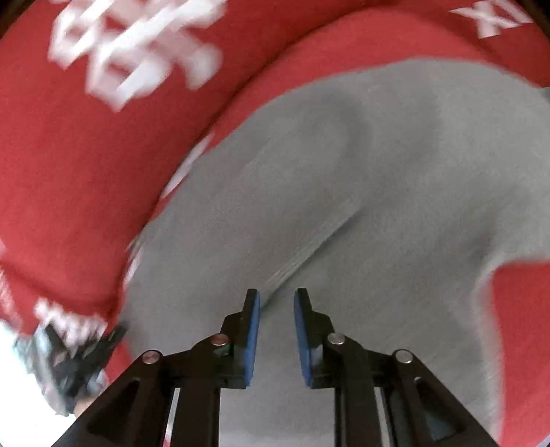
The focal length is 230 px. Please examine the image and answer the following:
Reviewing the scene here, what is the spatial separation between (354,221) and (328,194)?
0.096 ft

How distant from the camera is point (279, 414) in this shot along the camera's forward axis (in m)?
0.150

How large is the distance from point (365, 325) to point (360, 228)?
6.5 centimetres

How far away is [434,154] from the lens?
122mm

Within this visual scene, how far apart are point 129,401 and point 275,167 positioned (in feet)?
0.618

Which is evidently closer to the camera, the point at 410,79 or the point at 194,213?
the point at 410,79

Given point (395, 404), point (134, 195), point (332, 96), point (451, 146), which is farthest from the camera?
point (134, 195)

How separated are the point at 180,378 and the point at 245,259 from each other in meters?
0.143

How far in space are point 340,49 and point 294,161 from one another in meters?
0.142

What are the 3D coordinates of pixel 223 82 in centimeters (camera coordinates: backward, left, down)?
(-19.6, 5.2, -14.5)

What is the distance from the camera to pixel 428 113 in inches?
4.92

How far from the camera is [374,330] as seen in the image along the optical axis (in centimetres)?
12.6

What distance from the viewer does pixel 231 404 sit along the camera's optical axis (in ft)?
0.600

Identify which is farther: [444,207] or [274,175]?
[274,175]

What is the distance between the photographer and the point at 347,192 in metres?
0.154

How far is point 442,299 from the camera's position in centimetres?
10.6

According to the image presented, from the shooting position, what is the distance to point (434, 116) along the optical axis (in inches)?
4.79

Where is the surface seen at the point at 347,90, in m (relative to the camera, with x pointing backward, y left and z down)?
(-0.165, -0.062, -0.116)

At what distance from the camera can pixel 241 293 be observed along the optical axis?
0.197 m

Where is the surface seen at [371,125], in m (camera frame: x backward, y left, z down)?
(-0.146, -0.071, -0.073)

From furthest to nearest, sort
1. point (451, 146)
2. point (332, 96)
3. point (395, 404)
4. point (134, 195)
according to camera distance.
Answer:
point (134, 195) → point (332, 96) → point (451, 146) → point (395, 404)

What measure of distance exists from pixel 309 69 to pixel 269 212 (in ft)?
0.501

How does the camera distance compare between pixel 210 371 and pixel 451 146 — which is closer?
pixel 210 371
